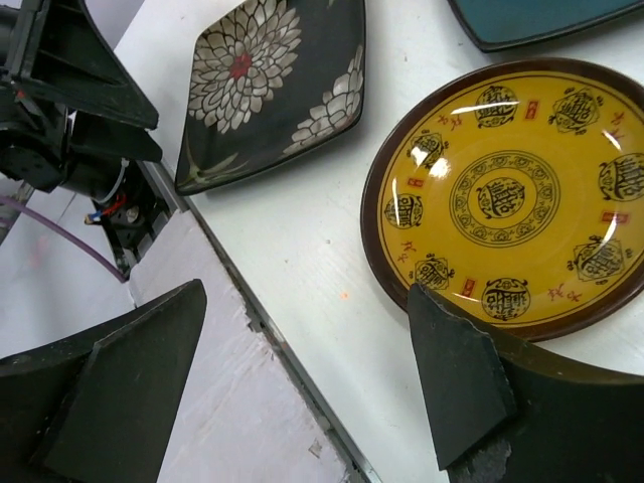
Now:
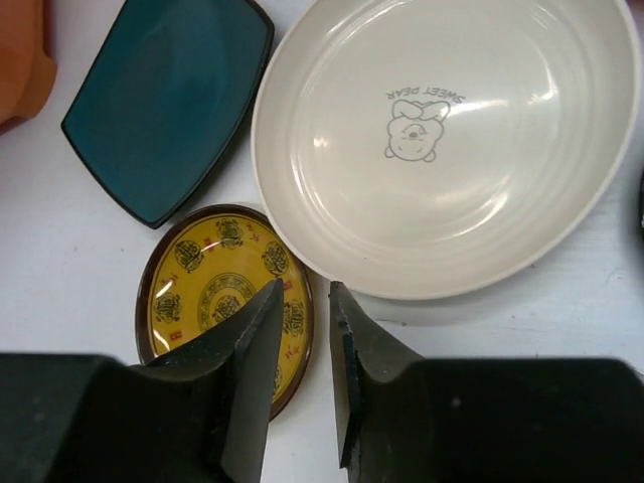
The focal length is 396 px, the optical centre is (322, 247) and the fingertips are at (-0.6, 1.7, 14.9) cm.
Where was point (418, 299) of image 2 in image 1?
out of view
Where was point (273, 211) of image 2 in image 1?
out of view
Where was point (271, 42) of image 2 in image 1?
out of view
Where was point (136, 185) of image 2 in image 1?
out of view
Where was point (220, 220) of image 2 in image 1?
[578, 88]
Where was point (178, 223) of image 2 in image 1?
[517, 62]
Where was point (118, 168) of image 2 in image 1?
out of view
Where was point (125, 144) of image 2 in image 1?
out of view
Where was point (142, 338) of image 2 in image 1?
[378, 165]
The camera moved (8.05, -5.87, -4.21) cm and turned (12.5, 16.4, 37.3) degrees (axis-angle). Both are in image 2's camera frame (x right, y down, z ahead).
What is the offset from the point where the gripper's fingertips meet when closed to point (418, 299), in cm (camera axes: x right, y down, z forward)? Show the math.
Same point in image 1: out of view, so can't triangulate
Depth by eye ≈ 20.2 cm
Right of the camera = (x - centre x) × depth / focal length = (418 - 322) × 20.2 / 396 = 4.9 cm
Down from the camera = (y - centre y) × depth / focal length = (299 - 247) × 20.2 / 396 = 2.7 cm
Offset = (right, down, depth) - fingertips = (4.9, 2.7, 20.2) - (-0.6, 1.7, 14.9) = (5.5, 1.0, 5.3) cm
Between the fingers? no
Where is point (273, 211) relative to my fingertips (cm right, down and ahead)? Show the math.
Same point in image 1: out of view, so can't triangulate
Depth by eye ≈ 23.7 cm
Right of the camera = (x - centre x) × depth / focal length = (273 - 322) × 23.7 / 396 = -2.9 cm
Down from the camera = (y - centre y) × depth / focal length = (211 - 247) × 23.7 / 396 = -2.2 cm
Offset = (right, down, depth) - fingertips = (-2.9, -2.2, 23.7) - (-0.6, 1.7, 14.9) = (-2.3, -3.9, 8.8) cm
Between the fingers? no
